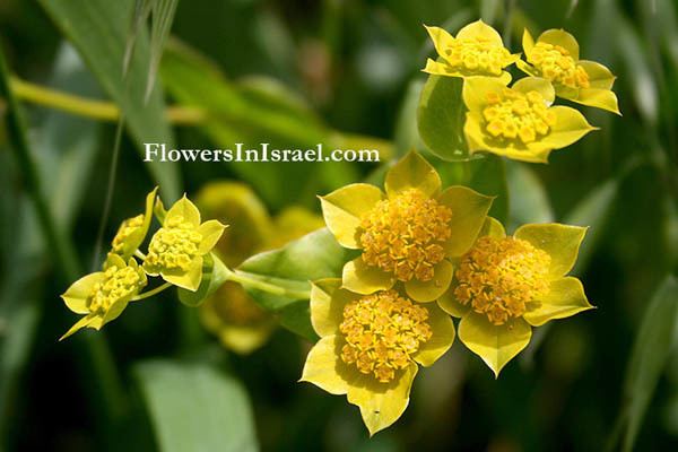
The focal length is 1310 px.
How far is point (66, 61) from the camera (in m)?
0.127
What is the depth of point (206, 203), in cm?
11.8
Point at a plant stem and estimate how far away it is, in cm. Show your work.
Pixel: (95, 106)
Opposite edges: (14, 90), (203, 120)
Apparent size = sqrt((203 - 14)**2 + (120 - 90)**2) = 191 px
Actual size ~ 1.7 cm
Depth = focal length * actual size / apparent size = 1310 * 1.7 / 191 = 11.7 cm
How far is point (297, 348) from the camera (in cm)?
13.1
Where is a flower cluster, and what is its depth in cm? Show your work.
Pixel: (424, 272)
Opposite edges: (302, 377), (583, 228)
Apparent size = sqrt((583 - 302)**2 + (377 - 228)**2) = 318 px
Actual size ~ 2.0 cm
Depth = focal length * actual size / apparent size = 1310 * 2.0 / 318 = 8.2 cm
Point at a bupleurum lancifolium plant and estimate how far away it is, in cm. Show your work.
Pixel: (388, 237)
Opposite edges: (67, 332), (618, 111)
Apparent size = sqrt((618 - 67)**2 + (332 - 111)**2) = 594 px
Actual size ~ 3.8 cm
Depth = focal length * actual size / apparent size = 1310 * 3.8 / 594 = 8.4 cm
